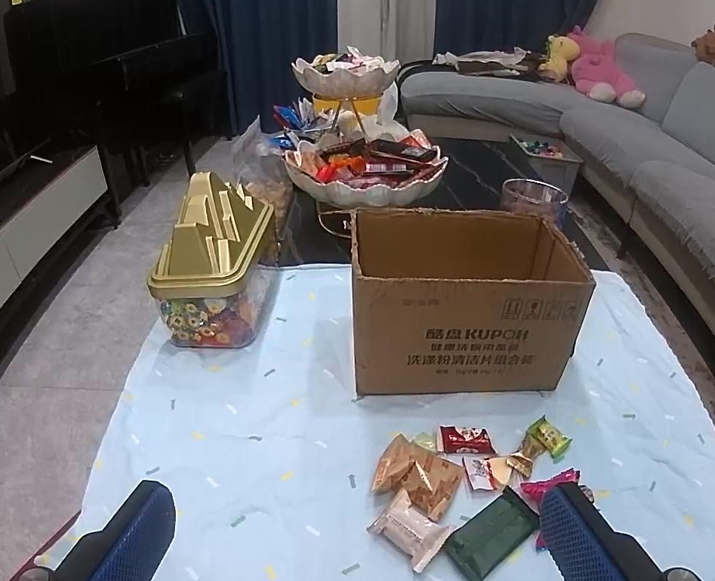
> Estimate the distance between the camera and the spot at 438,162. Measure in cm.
Approximately 76.2 cm
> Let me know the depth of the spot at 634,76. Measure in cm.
Approximately 206.2 cm
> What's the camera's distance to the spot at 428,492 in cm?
Approximately 35.6 cm
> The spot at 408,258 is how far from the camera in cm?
Approximately 54.8 cm
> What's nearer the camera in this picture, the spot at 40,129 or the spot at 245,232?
The spot at 245,232
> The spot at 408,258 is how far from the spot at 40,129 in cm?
Approximately 183.9 cm
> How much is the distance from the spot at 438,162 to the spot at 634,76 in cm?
Approximately 221.1 cm
